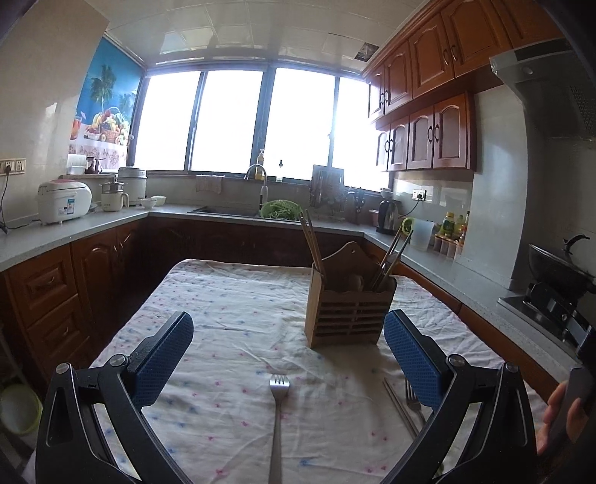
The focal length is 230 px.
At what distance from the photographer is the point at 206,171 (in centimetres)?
196.9

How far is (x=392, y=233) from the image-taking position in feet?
4.947

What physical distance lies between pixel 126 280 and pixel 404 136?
81.36 inches

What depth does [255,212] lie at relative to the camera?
1.773 meters

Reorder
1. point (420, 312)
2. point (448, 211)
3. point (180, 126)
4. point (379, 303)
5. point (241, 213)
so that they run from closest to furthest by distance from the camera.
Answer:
1. point (379, 303)
2. point (420, 312)
3. point (448, 211)
4. point (241, 213)
5. point (180, 126)

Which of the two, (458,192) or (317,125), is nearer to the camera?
(458,192)

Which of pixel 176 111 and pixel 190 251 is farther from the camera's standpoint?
pixel 176 111

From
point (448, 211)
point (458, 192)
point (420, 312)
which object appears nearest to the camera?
point (420, 312)

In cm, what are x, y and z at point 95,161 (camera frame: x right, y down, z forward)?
(-150.3, -61.9, 116.2)

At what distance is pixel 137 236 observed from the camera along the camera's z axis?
118.8 centimetres

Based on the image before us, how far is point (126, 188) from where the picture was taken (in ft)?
4.425

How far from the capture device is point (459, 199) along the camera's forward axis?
120.4 centimetres

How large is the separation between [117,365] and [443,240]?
1.368m

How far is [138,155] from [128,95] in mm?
672

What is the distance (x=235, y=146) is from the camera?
1964 millimetres

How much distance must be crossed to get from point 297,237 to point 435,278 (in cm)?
87.7

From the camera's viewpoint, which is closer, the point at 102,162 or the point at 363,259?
the point at 363,259

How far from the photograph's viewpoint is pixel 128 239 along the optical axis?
109.1cm

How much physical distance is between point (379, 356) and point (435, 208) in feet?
4.788

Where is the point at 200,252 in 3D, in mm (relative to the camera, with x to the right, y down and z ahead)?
(-620, 65, 1385)

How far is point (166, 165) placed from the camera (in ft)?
6.264

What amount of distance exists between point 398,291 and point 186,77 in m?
2.543

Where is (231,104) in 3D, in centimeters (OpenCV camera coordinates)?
(-61.2, -131.2, 186.7)
